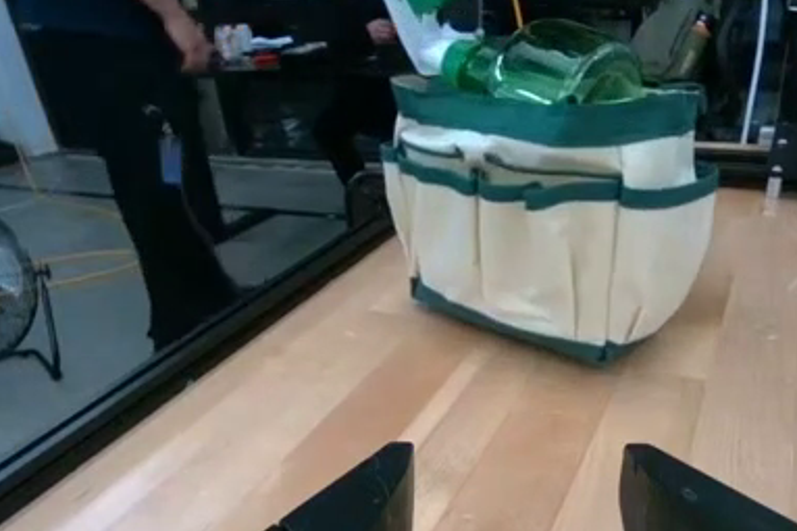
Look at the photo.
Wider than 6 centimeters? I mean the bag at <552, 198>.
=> yep
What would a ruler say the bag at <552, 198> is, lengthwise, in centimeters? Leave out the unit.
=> 19.1
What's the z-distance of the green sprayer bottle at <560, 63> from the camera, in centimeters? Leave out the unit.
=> 36.0
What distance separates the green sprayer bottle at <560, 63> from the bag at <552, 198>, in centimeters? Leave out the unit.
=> 7.7
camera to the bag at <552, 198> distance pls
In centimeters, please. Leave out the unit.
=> 34.8
